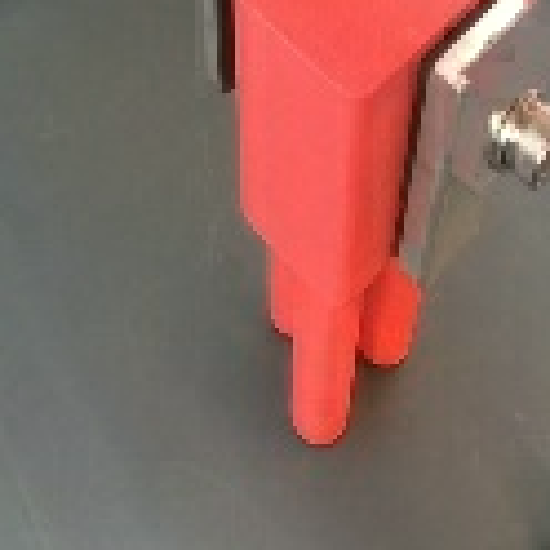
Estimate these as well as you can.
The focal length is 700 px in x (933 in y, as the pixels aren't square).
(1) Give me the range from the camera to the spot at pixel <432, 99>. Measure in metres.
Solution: Around 0.116 metres.
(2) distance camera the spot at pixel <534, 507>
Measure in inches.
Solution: Around 7.0 inches.
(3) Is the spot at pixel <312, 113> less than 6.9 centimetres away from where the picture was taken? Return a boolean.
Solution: False
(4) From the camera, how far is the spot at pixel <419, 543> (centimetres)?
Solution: Around 17.4 centimetres.
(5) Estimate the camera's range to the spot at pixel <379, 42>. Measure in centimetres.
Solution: Around 11.7 centimetres.
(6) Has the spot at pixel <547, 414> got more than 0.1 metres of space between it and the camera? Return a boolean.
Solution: True
